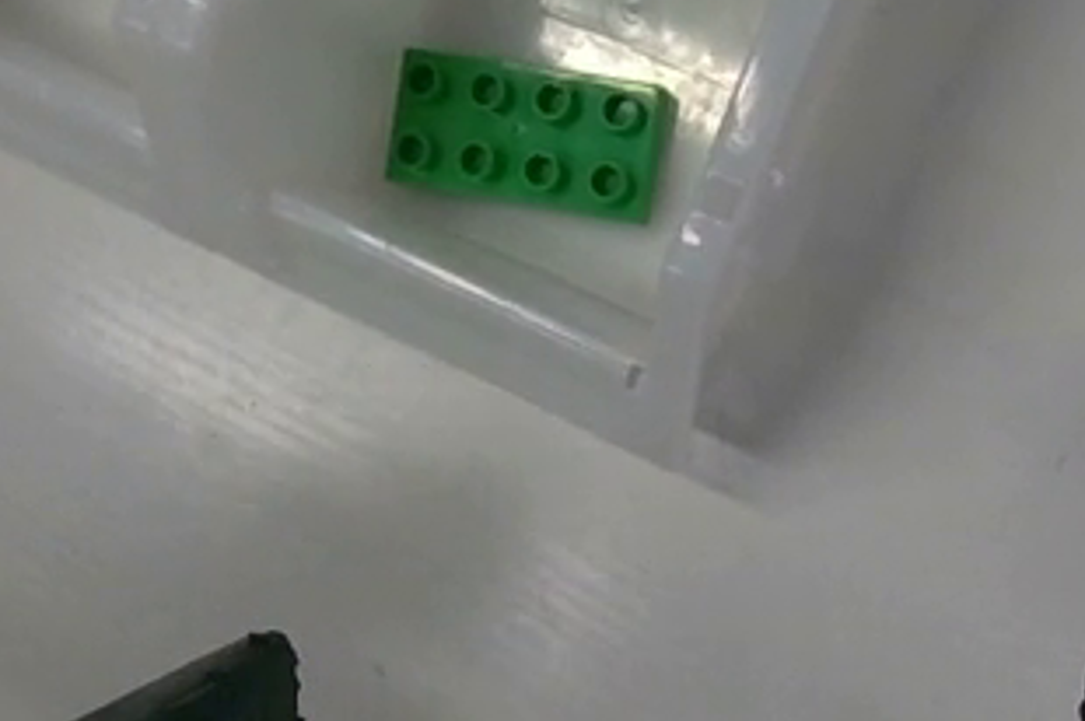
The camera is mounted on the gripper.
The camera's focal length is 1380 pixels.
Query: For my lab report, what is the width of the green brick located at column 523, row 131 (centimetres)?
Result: 3.2 cm.
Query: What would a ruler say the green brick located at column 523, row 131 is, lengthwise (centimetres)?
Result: 6.5 cm.
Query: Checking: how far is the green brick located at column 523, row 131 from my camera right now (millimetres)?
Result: 318 mm.
